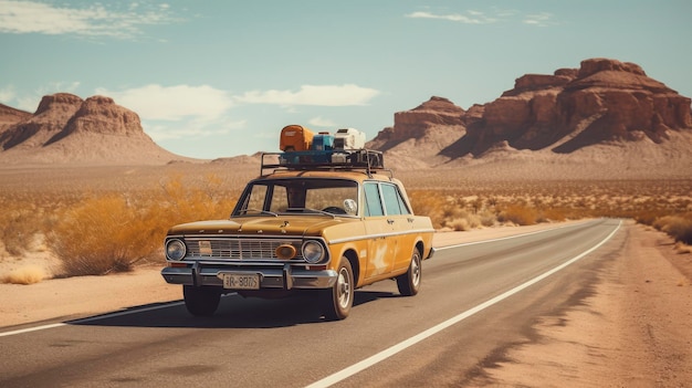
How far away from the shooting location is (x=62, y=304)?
38.4ft

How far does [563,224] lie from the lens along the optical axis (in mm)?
49031

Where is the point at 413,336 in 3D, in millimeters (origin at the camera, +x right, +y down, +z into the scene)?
(755, 1584, 8641)

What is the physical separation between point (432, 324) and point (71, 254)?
10.2 m

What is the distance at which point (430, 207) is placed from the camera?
37969 mm

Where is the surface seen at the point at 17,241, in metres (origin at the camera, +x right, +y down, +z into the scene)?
(-9.55, 1.38, 22.58)

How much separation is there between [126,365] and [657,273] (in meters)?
14.2

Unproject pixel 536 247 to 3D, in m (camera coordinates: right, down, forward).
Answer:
(6.40, 1.78, 26.09)

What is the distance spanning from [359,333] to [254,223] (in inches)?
72.4

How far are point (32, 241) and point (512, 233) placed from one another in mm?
21387

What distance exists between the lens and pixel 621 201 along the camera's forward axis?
79.6 metres

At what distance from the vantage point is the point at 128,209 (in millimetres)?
18766

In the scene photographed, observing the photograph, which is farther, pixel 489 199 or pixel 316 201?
pixel 489 199

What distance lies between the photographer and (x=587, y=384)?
21.9ft

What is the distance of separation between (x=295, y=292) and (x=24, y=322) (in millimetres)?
3522

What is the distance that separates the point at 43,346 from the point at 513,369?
4.67 m

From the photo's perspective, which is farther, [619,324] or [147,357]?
[619,324]

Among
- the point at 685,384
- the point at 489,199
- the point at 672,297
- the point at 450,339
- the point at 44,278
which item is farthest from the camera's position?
the point at 489,199

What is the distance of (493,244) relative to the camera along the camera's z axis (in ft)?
88.5

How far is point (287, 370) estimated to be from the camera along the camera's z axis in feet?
22.2

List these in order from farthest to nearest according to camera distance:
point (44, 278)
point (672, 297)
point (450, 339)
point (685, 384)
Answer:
point (44, 278)
point (672, 297)
point (450, 339)
point (685, 384)

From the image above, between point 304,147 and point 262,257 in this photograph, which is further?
point 304,147

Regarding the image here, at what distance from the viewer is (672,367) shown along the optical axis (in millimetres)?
7539
